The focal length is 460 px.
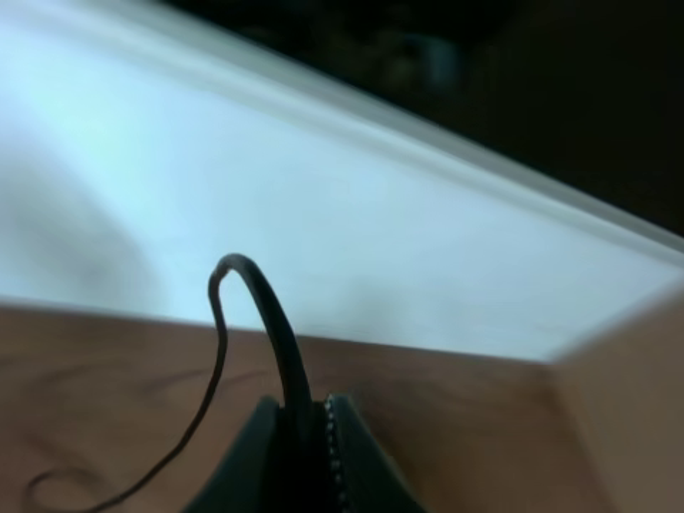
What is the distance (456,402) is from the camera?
33.41 inches

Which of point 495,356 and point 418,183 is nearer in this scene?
point 418,183

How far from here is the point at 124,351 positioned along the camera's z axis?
0.56 m

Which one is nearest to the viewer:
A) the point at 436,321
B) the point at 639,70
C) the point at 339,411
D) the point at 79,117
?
the point at 339,411

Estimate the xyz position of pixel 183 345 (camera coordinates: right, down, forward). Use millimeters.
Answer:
(-214, 120, 607)

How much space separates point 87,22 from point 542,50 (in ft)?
3.94

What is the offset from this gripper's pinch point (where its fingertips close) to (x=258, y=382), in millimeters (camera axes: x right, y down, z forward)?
(-109, 143, 546)

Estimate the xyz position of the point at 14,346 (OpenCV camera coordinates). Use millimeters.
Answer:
(-366, 102, 487)

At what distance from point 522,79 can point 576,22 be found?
0.17m

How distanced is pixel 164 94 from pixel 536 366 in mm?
994

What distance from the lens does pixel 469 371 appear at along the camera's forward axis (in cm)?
92.5

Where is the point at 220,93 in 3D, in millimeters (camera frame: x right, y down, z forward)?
(-101, -134, 374)

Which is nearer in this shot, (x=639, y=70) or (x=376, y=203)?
(x=376, y=203)

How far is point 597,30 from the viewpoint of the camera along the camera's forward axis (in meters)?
1.10

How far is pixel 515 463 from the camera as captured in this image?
83.7cm

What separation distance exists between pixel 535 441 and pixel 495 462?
0.14 metres

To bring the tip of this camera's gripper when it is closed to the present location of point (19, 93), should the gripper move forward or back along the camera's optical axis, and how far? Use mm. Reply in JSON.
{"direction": "forward", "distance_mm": 234}

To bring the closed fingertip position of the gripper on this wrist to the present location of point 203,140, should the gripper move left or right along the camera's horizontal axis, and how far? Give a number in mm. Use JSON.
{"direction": "left", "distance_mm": 115}

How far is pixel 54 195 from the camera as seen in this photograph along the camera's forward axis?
0.41 m

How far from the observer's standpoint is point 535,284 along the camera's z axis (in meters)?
0.77

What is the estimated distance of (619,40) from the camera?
1051mm

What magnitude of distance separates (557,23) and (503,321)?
80.0 centimetres

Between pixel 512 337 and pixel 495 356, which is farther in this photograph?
pixel 495 356

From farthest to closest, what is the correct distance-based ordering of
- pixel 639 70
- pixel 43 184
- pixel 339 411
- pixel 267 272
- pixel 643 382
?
pixel 639 70, pixel 643 382, pixel 267 272, pixel 43 184, pixel 339 411

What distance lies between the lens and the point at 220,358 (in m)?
0.63

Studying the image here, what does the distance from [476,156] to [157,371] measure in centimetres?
46.7

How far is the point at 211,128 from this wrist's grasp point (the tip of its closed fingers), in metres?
0.35
